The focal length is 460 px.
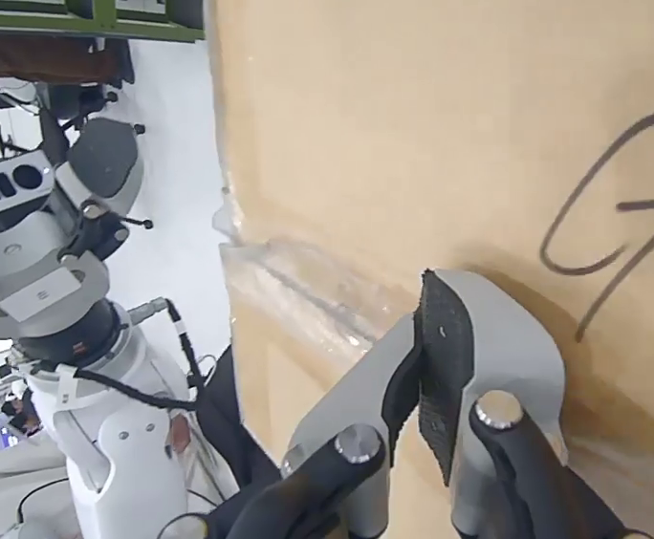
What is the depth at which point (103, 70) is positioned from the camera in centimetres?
259.4

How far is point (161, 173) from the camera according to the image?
2.69 meters

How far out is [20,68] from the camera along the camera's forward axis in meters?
2.39

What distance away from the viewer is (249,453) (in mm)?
866

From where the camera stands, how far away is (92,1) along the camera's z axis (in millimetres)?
1310

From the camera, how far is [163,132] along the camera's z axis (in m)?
2.50

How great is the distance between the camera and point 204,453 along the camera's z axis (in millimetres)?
893
